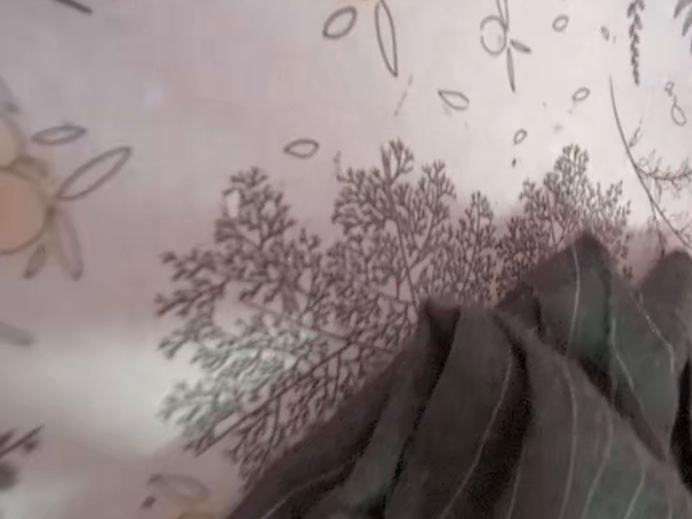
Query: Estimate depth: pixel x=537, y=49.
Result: Maybe 0.132m.
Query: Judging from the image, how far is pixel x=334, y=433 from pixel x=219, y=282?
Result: Best guess: 0.033m.
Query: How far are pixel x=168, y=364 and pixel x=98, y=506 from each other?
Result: About 0.021m apart.
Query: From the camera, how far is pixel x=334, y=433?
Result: Pixel x=334, y=433 sits about 0.117m away.
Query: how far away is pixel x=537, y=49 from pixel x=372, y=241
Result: Somewhere around 0.053m.
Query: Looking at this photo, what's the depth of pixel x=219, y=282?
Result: Close to 0.105m.
